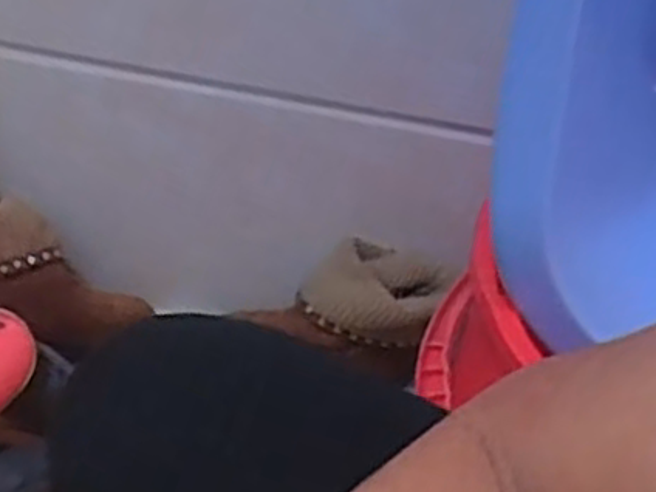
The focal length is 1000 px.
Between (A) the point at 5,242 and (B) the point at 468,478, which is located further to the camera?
(A) the point at 5,242

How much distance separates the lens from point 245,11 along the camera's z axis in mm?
851

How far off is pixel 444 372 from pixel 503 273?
155mm

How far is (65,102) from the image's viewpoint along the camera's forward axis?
0.903 metres

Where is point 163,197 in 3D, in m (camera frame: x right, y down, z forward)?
(-0.165, -0.049, 0.993)

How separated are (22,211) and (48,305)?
0.301 ft

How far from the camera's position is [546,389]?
0.325 meters

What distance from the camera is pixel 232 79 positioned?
868 millimetres

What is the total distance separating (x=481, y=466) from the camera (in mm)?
321

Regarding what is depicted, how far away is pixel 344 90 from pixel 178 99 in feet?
0.474

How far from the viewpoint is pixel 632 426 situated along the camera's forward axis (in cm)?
28.4

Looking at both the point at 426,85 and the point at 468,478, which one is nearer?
the point at 468,478

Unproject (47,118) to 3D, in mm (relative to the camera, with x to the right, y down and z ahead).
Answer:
(-262, -120, 918)

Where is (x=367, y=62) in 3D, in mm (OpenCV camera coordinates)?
(31, -155, 878)

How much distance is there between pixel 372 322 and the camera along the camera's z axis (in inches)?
37.48

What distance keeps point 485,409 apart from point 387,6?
0.583 metres

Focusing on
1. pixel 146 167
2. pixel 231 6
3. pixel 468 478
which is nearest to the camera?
pixel 468 478

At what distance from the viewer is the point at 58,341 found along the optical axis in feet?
3.019

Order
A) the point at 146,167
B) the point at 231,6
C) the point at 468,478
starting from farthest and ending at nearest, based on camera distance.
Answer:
the point at 146,167
the point at 231,6
the point at 468,478

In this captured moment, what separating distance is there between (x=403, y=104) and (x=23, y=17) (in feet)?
1.085

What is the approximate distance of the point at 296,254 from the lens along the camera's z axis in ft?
3.499

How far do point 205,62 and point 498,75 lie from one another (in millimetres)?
244
